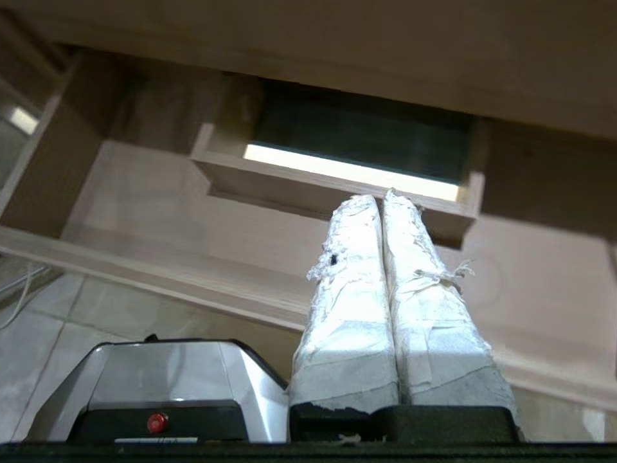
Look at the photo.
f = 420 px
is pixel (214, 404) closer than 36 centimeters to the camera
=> no
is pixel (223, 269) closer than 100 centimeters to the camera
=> yes
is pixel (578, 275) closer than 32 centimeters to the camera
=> no
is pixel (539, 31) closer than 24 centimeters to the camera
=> no
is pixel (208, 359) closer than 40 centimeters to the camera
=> no
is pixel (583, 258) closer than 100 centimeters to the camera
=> yes
